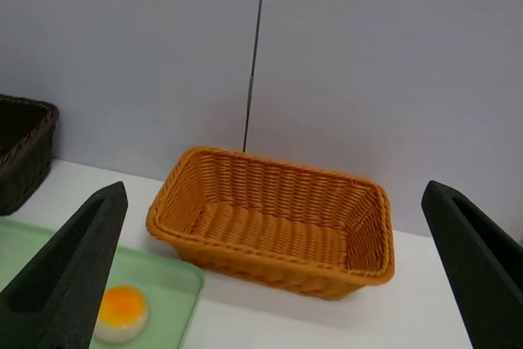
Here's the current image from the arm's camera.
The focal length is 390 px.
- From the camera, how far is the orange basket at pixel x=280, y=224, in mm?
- It's 577 mm away.
